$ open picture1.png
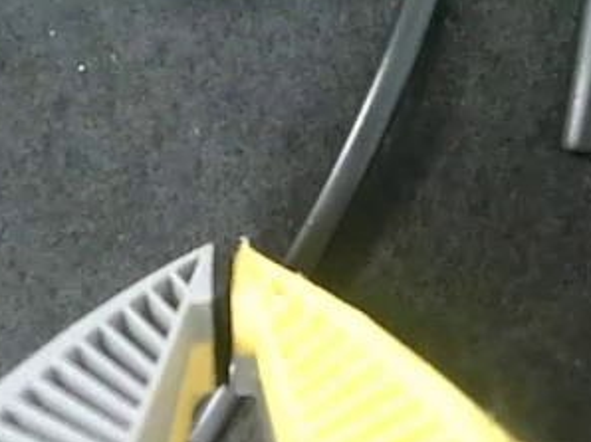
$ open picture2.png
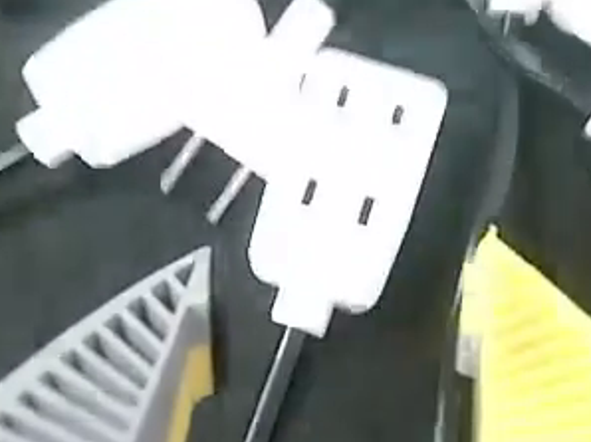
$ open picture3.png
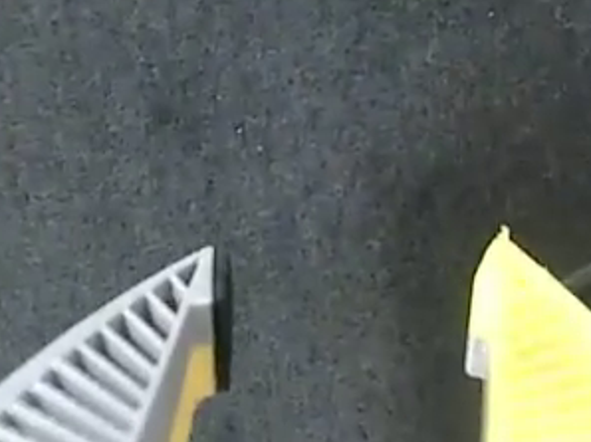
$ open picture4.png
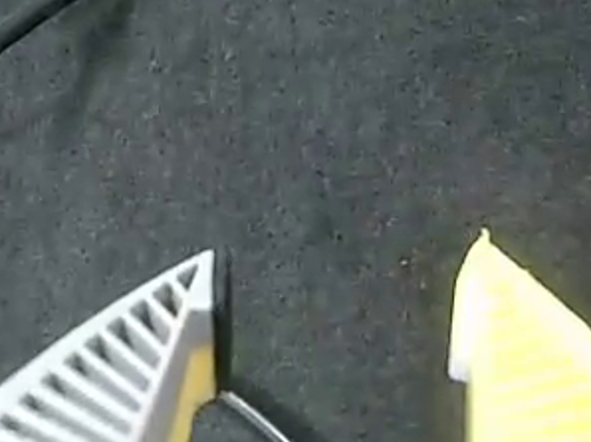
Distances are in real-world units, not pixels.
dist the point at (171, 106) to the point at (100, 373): 0.094 meters
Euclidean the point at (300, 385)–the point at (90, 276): 0.048 meters
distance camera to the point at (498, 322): 0.107 meters
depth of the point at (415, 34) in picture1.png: 0.132 meters
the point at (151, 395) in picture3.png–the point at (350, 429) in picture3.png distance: 0.071 meters
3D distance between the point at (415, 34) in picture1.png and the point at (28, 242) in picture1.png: 0.070 meters
